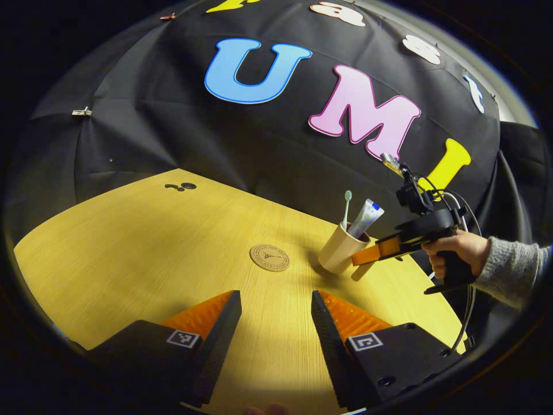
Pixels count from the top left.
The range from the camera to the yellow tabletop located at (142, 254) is 23.8cm.
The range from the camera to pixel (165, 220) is 34.9cm.
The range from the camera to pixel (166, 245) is 28.4cm.
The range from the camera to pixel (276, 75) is 43.5cm.
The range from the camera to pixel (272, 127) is 54.0cm.
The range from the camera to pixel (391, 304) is 31.9cm.
